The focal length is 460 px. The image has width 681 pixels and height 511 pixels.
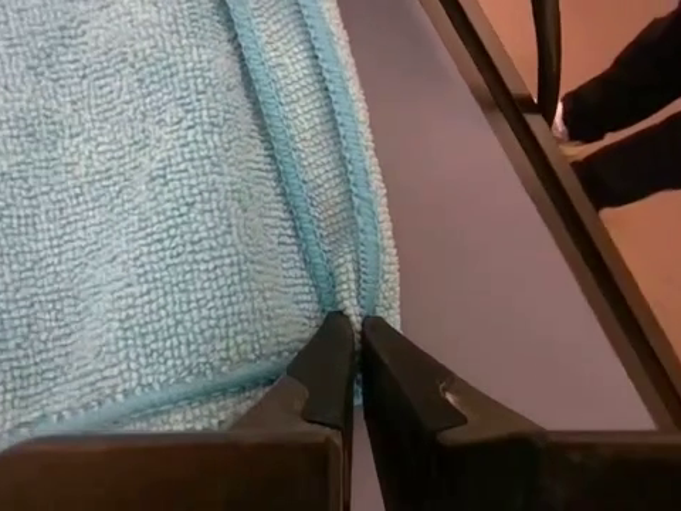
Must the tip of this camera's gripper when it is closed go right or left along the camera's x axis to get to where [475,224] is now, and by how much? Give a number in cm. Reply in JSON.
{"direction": "right", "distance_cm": 3.7}

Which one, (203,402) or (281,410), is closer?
(281,410)

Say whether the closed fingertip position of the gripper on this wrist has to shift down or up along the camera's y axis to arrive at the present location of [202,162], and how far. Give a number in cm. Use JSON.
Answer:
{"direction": "up", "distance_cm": 4.4}

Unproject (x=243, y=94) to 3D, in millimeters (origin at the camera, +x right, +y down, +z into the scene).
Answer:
(-26, -43, 121)

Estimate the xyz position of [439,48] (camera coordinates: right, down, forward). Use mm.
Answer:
(30, -63, 143)

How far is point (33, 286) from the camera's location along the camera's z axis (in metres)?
0.103

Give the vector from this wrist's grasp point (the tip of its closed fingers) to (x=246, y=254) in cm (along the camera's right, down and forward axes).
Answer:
(-2.7, -2.0, 0.3)

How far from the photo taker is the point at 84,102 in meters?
0.114

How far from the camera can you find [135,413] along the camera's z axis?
10.1cm

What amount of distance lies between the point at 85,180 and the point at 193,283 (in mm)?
38

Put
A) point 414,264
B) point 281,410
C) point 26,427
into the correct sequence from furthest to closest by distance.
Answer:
point 414,264, point 26,427, point 281,410

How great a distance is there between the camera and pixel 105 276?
0.349 feet

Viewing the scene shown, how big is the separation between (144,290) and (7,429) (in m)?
0.041

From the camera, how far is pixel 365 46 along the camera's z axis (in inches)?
5.36

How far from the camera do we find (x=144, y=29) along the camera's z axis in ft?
0.388

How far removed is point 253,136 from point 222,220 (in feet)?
0.080

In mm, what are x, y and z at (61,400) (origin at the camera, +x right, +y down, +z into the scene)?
(-63, 33, 99)

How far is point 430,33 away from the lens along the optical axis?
14.2 cm

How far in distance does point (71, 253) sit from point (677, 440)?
11.6cm

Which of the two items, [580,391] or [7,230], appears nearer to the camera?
[7,230]

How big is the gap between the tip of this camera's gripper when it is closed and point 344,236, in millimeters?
26

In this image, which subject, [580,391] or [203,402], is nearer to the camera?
[203,402]

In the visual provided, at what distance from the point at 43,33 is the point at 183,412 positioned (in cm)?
10.3

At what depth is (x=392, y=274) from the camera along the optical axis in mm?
117

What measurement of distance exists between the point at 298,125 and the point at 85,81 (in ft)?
0.184

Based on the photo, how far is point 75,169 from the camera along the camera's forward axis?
0.111 m

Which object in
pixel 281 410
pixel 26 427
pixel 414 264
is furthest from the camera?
pixel 414 264
